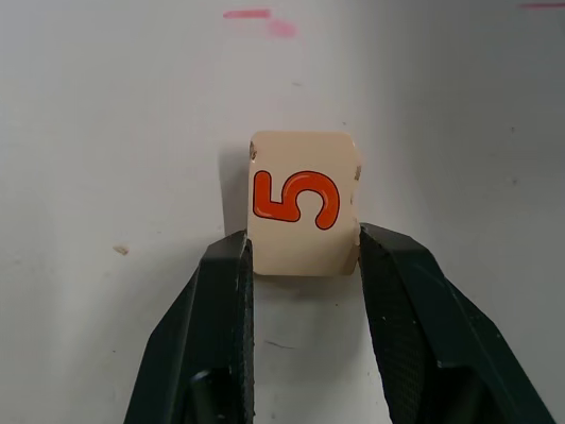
Looking at this photo, what's the depth of the point at x=221, y=417 (mm)?
Answer:
~62 millimetres
Looking at this photo, what's the depth of the point at x=493, y=241 (mm)?
Answer:
~111 millimetres
Looking at this photo, what's the depth of the point at x=7, y=199 (mm)?
Answer:
~104 millimetres
Looking at this photo, what's the depth of the point at x=362, y=333 (mm)?
Answer:
~101 millimetres
Looking at this photo, what's the depth of the point at x=208, y=272 (mm)?
Answer:
~76 millimetres
